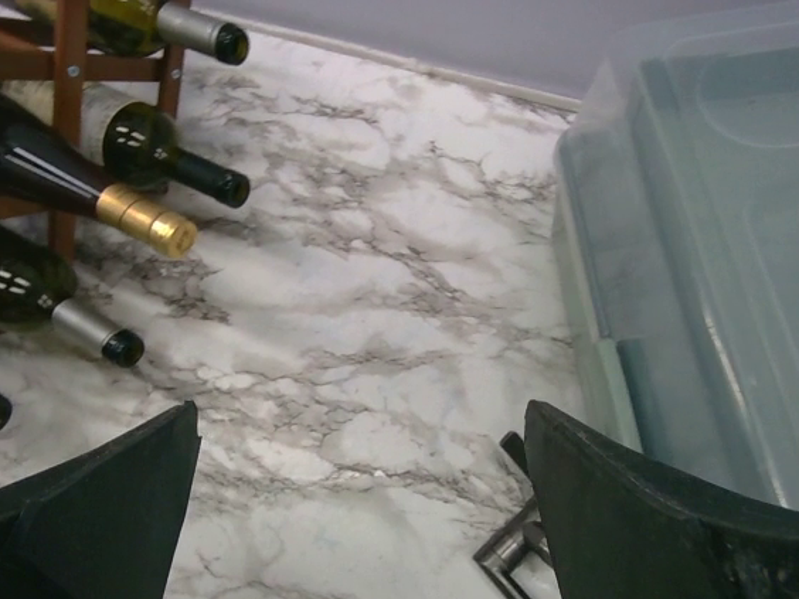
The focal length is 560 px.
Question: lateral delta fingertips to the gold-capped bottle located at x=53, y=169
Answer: left: 22.0 cm

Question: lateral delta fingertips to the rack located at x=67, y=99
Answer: left: 23.6 cm

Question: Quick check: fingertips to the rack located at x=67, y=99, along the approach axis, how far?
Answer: 33.9 cm

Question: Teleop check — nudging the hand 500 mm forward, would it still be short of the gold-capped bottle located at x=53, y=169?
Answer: no

